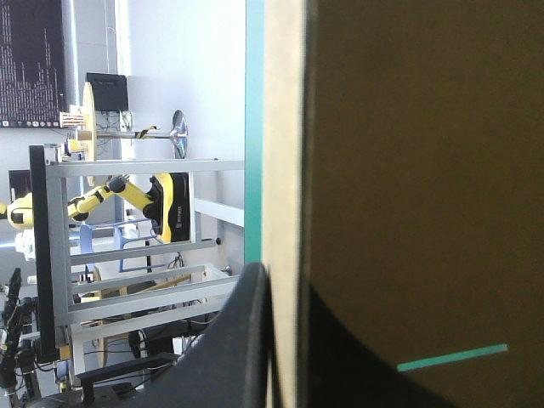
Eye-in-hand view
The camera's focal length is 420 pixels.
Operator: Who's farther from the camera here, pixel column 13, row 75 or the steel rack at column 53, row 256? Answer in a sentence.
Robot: When pixel column 13, row 75 and the steel rack at column 53, row 256 are compared by camera distance, the farther is pixel column 13, row 75.
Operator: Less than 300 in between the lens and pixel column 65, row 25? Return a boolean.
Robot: true
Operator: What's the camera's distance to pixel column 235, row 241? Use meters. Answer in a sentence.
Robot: Along the camera's viewing axis, pixel column 235, row 241 is 2.616 m out.
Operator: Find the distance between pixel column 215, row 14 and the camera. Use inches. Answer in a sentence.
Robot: From the lens, pixel column 215, row 14 is about 110.5 in away.
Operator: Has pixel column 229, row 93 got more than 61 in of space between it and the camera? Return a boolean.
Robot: true
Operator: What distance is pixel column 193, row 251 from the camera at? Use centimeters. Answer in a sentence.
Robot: Looking through the camera, pixel column 193, row 251 is about 318.2 cm away.
